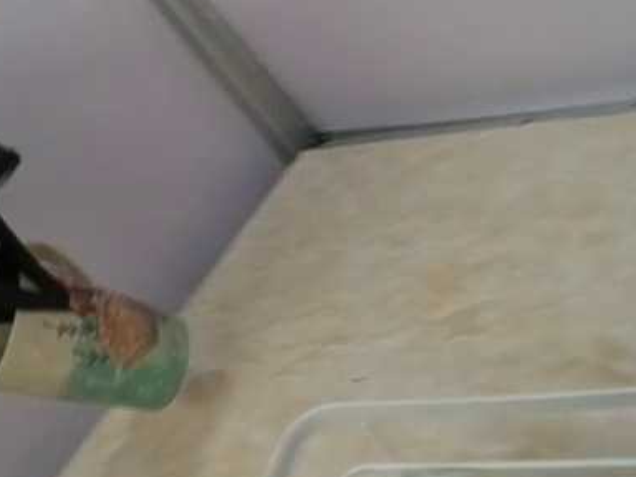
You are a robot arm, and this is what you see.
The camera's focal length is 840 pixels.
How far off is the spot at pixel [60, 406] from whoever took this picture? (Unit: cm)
About 74.8 cm.
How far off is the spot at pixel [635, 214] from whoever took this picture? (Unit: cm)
About 51.1 cm.
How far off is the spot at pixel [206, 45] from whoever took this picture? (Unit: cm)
About 83.5 cm.
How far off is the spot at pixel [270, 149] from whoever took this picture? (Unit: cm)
About 91.0 cm.
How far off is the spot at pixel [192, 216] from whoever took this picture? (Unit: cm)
About 84.7 cm.
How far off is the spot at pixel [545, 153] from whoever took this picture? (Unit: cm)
About 61.3 cm.
